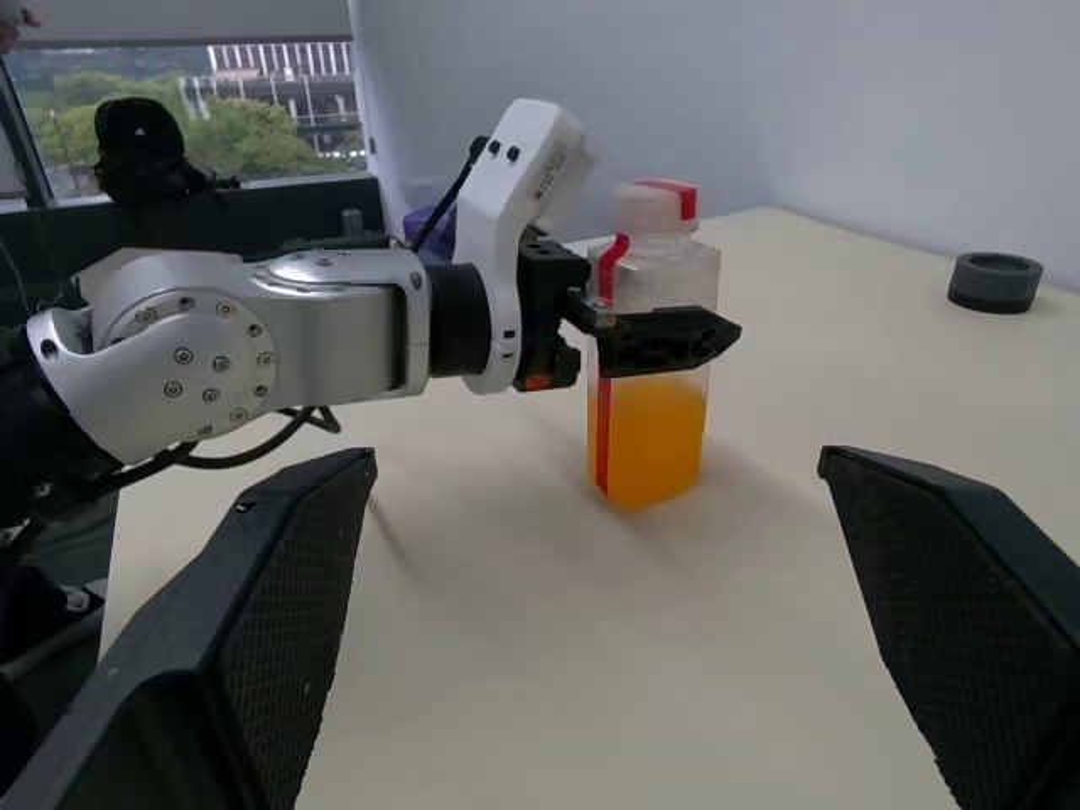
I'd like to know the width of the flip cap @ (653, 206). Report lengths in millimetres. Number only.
22

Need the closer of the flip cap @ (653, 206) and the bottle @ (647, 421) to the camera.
flip cap

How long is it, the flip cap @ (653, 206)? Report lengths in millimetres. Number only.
34

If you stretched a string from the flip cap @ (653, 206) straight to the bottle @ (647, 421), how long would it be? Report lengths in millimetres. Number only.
102

